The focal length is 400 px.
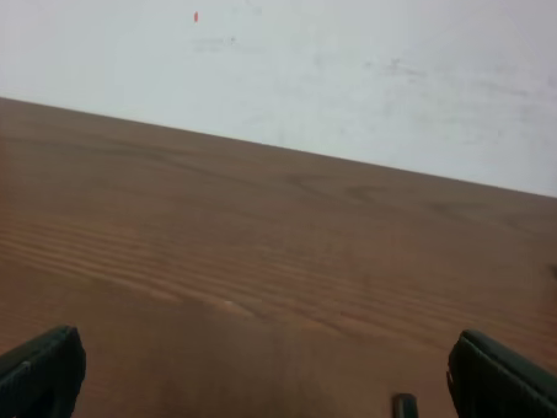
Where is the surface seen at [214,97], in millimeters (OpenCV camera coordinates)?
(-101, -174, 622)

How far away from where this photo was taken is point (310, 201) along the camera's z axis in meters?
0.51

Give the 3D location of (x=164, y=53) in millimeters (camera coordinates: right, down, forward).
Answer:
(-174, -236, 598)

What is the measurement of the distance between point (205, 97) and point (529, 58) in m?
0.46

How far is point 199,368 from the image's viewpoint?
0.28 m

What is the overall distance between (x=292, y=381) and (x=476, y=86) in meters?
0.48

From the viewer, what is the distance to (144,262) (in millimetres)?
368

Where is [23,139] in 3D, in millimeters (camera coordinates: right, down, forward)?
(-361, -99, 550)

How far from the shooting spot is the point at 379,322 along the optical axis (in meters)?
0.34

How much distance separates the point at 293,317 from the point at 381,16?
419 millimetres

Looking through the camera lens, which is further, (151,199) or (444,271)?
(151,199)

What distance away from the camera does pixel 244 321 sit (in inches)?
12.73

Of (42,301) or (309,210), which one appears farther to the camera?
(309,210)

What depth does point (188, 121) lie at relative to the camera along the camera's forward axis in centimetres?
64.7

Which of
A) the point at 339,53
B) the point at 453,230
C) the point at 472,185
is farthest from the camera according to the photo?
the point at 472,185

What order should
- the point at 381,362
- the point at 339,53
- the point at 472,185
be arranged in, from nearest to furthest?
the point at 381,362
the point at 339,53
the point at 472,185

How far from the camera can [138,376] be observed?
267 mm

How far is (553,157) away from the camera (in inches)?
23.34

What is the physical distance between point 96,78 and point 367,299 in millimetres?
546

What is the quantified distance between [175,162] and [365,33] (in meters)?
0.32

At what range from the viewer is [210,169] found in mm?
549

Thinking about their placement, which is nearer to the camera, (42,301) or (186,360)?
(186,360)

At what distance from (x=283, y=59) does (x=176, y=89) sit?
0.18 metres
